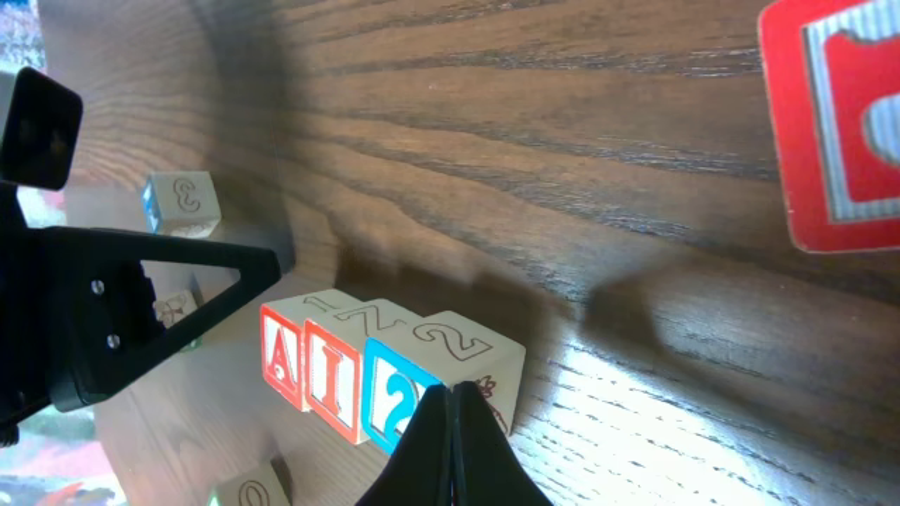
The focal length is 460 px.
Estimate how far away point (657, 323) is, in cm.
9.4
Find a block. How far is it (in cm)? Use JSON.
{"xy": [445, 350], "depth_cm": 11.2}
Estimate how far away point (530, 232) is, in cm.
11.3
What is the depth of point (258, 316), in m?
0.236
